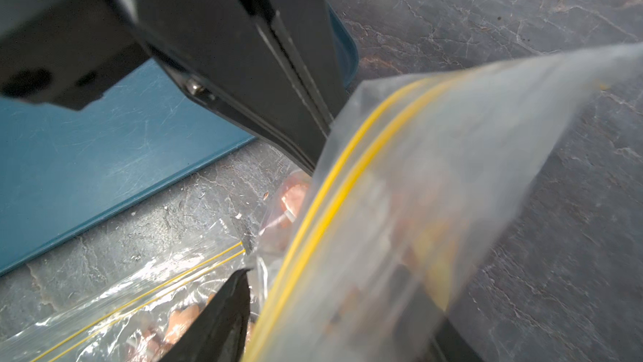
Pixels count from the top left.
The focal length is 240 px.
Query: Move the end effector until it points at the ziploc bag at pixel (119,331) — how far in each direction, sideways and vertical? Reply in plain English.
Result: To face the ziploc bag at pixel (119,331) head-on, the hand should translate 136 mm left and 91 mm down.
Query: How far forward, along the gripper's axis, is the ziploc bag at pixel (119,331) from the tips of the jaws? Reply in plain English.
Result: Depth-wise, along the approach, the ziploc bag at pixel (119,331) lies in front of the fingers by 34 mm.
